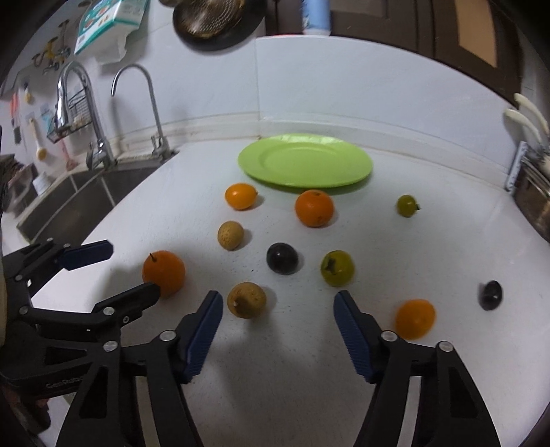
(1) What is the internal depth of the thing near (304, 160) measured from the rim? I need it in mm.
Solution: about 15mm
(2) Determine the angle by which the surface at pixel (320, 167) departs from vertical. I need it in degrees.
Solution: about 89°
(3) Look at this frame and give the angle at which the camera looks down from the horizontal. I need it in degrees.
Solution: about 41°
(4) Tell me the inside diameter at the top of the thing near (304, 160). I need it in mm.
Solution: about 194mm
